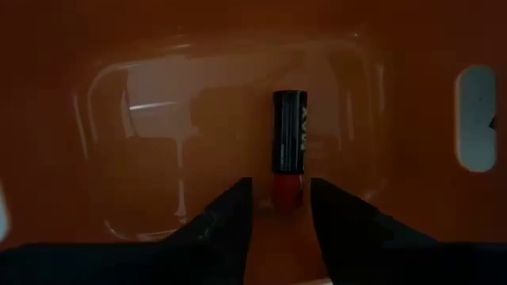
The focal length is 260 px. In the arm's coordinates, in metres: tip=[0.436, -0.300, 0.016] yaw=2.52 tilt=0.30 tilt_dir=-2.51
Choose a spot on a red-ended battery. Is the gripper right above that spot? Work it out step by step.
Red-ended battery: at (289, 99)
Where the gripper would land: (280, 187)
Gap right in the picture ≈ 0.004 m
Gap up in the picture ≈ 0.037 m
Picture right, in the arm's axes = (cos(yaw), sin(yaw)) = (cos(2.52), sin(2.52)) = (-0.813, 0.582)
Picture up, in the arm's axes = (-sin(yaw), cos(yaw)) = (-0.582, -0.813)
Move = gap right × picture right + gap up × picture up = 0.004 × (-0.813, 0.582) + 0.037 × (-0.582, -0.813) = (-0.025, -0.028) m
New position = tip + move = (0.436, -0.300) + (-0.025, -0.028) = (0.411, -0.328) m
Length of the move = √((-0.025)² + (-0.028)²) = 0.038 m
Lined up (within 0.02 m)? 0.038 ≥ 0.02, so no
